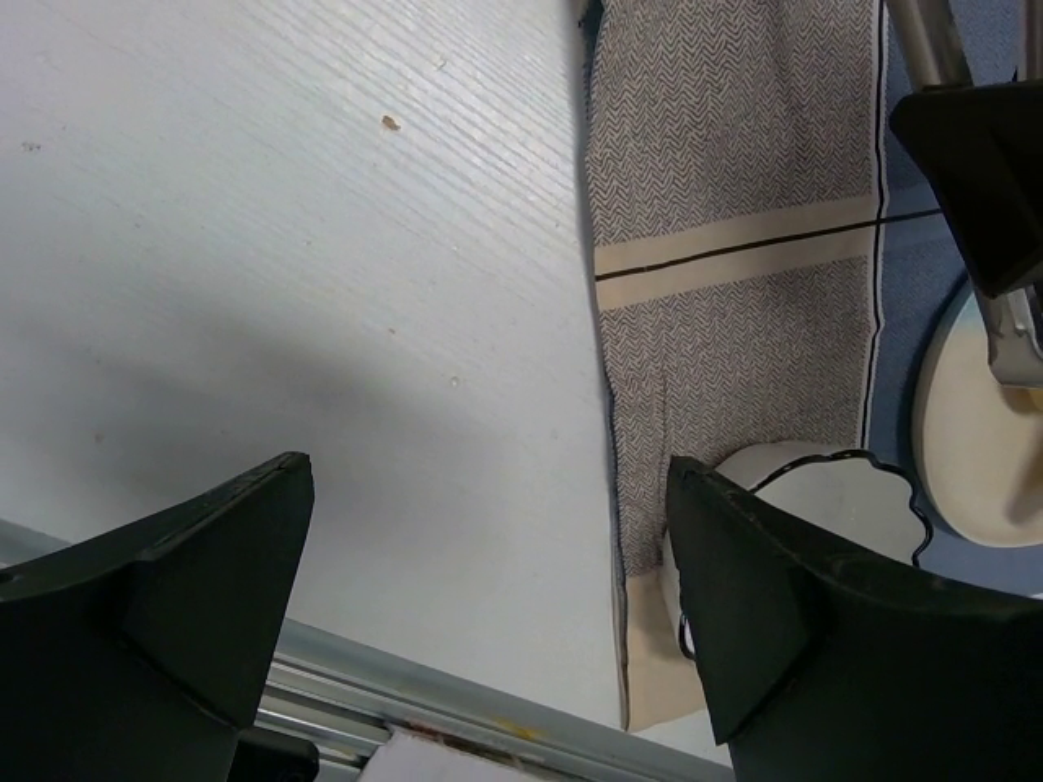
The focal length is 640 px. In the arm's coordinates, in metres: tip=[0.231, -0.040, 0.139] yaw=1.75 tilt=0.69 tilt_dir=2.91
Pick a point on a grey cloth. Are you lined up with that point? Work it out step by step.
Grey cloth: at (734, 163)
Spot straight below the gripper: (403, 360)
Offset right in the image ≈ 0.145 m
Offset up in the image ≈ 0.081 m
Image right, in the arm's axes = (cos(yaw), sin(yaw)) = (cos(1.75), sin(1.75)) = (-0.178, 0.984)
Image up, in the arm's axes = (-sin(yaw), cos(yaw)) = (-0.984, -0.178)
Move = offset right × image right + offset up × image up = 0.145 × (-0.178, 0.984) + 0.081 × (-0.984, -0.178) = (-0.106, 0.128) m
Target = tip + move = (0.231, -0.040) + (-0.106, 0.128) = (0.125, 0.088) m
Length of the move = √((-0.106)² + 0.128²) = 0.166 m
Lined up (within 0.02 m)? 0.166 ≥ 0.02, so no
